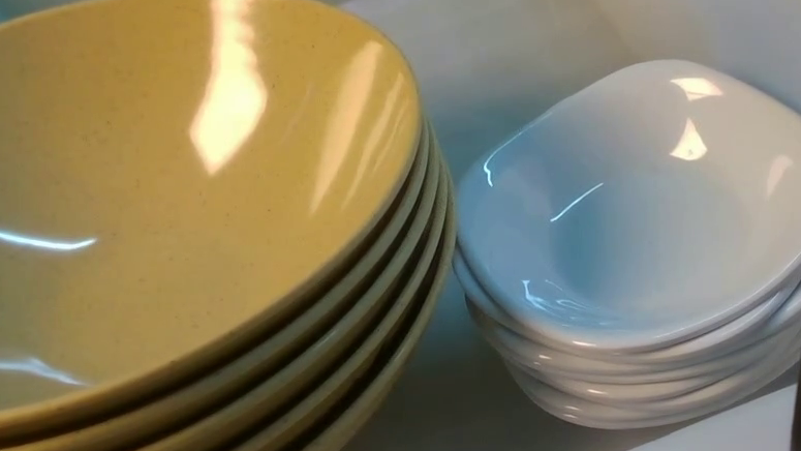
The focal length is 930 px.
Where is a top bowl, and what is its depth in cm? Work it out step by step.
Location: (651, 207)
Edges: (508, 312), (790, 109)
Apparent size = sqrt((790 - 508)^2 + (312 - 109)^2) = 347 px
Real size: about 12.4 cm
Depth = focal length * real size / apparent size = 930 * 12.4 / 347 = 33.2 cm
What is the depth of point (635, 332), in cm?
28.7
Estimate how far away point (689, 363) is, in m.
0.29
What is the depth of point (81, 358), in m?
0.30
